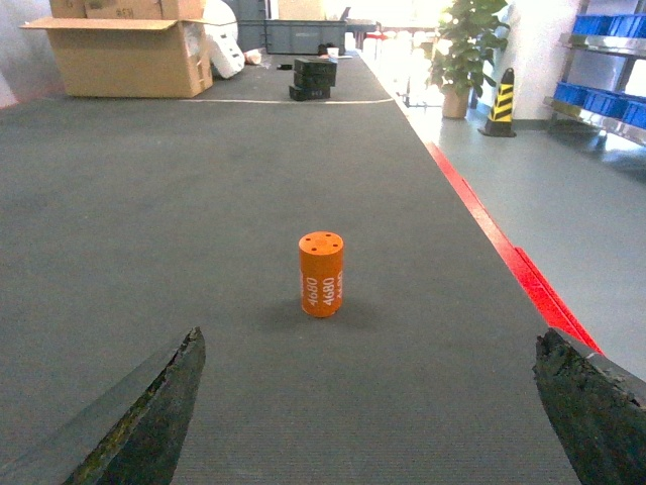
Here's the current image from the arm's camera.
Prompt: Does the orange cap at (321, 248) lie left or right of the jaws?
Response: left

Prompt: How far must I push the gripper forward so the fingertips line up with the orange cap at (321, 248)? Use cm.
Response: 26.6

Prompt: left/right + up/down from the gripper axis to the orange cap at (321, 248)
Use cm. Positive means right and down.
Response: [-2.1, 12.5]

